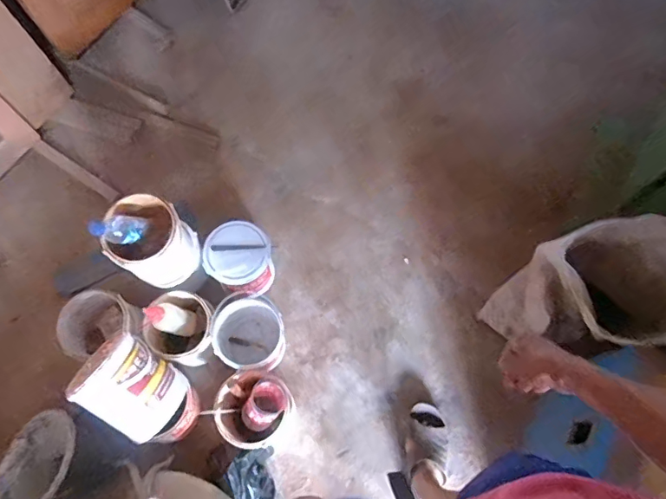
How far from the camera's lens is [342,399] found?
1370mm

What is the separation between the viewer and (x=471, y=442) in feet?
4.261

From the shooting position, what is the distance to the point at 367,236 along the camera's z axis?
1.502 metres

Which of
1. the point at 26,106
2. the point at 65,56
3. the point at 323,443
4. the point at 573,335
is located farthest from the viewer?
the point at 65,56

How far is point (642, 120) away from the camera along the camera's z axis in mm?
1396

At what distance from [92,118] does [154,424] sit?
1047 millimetres

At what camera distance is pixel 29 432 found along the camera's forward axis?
124.1 centimetres

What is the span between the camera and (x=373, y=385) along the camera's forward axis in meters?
1.376

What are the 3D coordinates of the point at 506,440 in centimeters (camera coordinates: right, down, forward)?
(46.2, 50.8, 130.2)

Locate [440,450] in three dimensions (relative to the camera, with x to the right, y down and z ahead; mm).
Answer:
(284, 531, 1291)

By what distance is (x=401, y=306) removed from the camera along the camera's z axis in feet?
4.813

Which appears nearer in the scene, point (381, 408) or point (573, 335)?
point (573, 335)

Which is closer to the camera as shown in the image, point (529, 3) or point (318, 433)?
point (318, 433)

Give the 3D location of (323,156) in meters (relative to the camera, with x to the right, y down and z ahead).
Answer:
(-0.029, -0.300, 1.574)

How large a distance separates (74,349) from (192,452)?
0.419 m

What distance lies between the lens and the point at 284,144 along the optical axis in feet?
5.294

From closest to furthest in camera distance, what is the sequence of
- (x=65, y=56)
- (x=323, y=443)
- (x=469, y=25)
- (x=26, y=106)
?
(x=323, y=443)
(x=26, y=106)
(x=65, y=56)
(x=469, y=25)

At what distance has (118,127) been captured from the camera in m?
1.610

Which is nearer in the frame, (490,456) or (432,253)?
(490,456)

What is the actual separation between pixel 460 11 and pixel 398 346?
1311 millimetres

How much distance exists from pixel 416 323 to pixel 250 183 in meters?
0.693

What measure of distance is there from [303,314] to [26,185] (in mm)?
953

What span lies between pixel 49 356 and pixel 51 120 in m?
0.742
